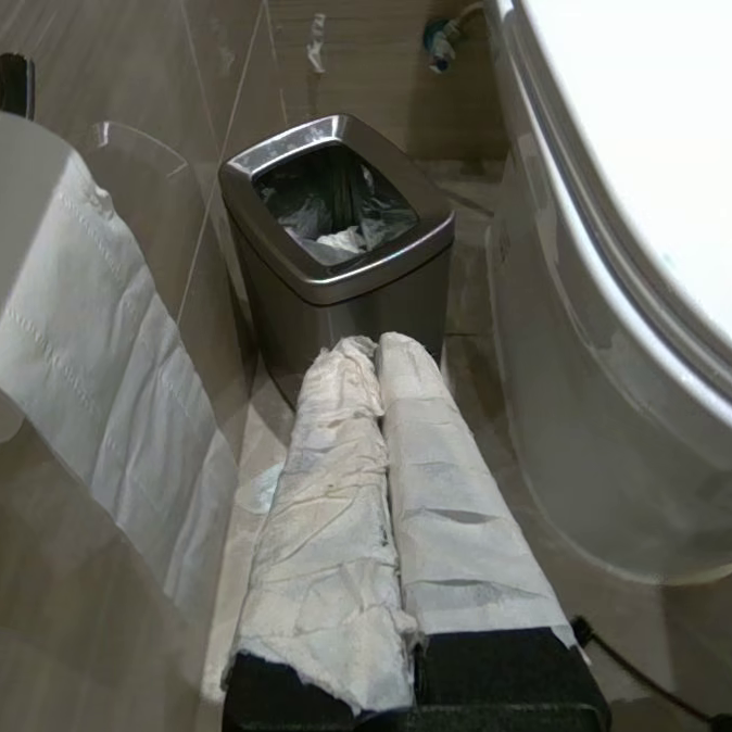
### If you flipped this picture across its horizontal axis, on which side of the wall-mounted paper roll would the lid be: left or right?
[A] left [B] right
B

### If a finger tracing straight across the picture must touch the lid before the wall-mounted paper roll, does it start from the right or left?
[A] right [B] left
A

